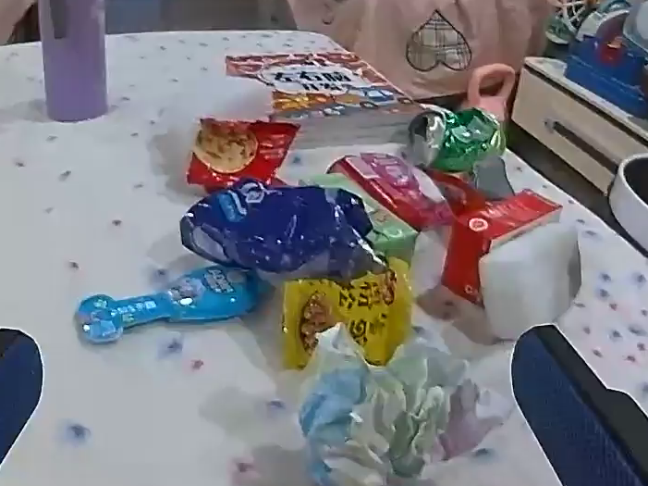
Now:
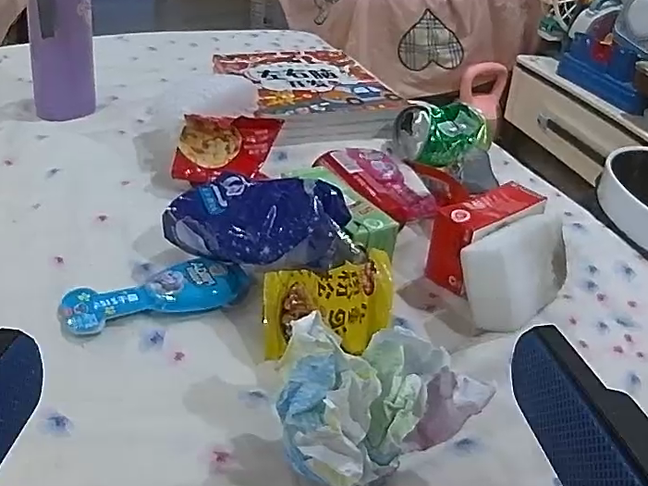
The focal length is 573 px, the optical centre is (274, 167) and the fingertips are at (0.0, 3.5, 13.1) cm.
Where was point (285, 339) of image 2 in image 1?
[305, 348]
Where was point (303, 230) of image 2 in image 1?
[325, 240]
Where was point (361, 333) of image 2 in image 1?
[382, 343]
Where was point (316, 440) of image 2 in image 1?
[342, 453]
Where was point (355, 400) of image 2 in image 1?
[380, 413]
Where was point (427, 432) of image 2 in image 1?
[448, 444]
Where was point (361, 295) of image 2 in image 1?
[382, 305]
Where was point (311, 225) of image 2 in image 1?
[332, 235]
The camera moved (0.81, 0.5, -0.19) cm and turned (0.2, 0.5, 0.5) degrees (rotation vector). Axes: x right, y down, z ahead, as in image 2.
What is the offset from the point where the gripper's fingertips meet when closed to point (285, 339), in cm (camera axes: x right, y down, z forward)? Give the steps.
Match in image 1: (305, 348)
Lens distortion: too large to triangulate
Depth ≈ 28.4 cm
Right of the camera ≈ 0.6 cm
Down from the camera ≈ 8.8 cm
Offset = (right, down, depth) − fingertips = (0.6, 8.8, 28.4) − (0.0, 3.5, 13.1) = (0.6, 5.3, 15.3) cm
If I closed now, would that point be between the fingertips? no
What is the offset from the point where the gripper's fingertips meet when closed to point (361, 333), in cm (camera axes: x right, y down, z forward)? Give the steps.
Match in image 1: (382, 343)
Lens distortion: too large to triangulate
Depth ≈ 27.6 cm
Right of the camera ≈ 4.4 cm
Down from the camera ≈ 8.3 cm
Offset = (right, down, depth) − fingertips = (4.4, 8.3, 27.6) − (0.0, 3.5, 13.1) = (4.4, 4.8, 14.5) cm
If I closed now, would that point be between the fingertips? no
